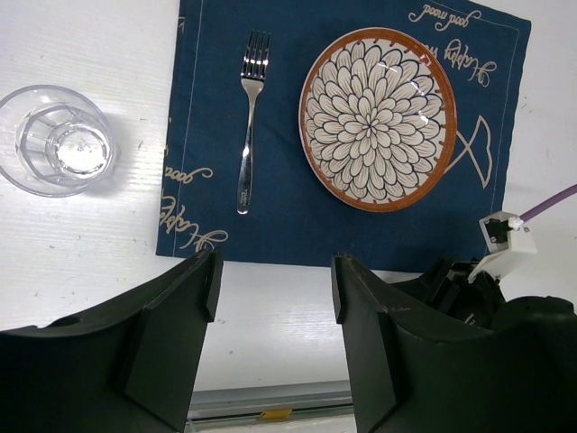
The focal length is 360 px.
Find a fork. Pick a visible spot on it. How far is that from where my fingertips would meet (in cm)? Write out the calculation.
Where the fingertips would meet: pixel (274, 259), depth ≈ 14.9 cm
Fork: pixel (255, 63), depth ≈ 38.7 cm
Forward = object depth − fingertip depth = 38.7 − 14.9 = 23.8 cm
Right of the fingertips ≈ -3.0 cm
Down from the fingertips ≈ -18.8 cm
Distance = √(forward² + right² + down²) = √(23.8² + (-3.0)² + (-18.8)²) = 30.5 cm
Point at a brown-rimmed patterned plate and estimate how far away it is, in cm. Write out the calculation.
Pixel: (377, 116)
Edges: (377, 28), (377, 211)
Size in pixels = 211 − 28 = 183 px
Physical size ≈ 20.7 cm
Depth = focal length × physical size / size in pixels = 360 × 20.7 / 183 = 40.7 cm
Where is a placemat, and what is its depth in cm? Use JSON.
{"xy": [295, 225], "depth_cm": 42.0}
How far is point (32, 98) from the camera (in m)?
0.27
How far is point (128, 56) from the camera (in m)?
0.35
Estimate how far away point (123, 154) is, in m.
0.36
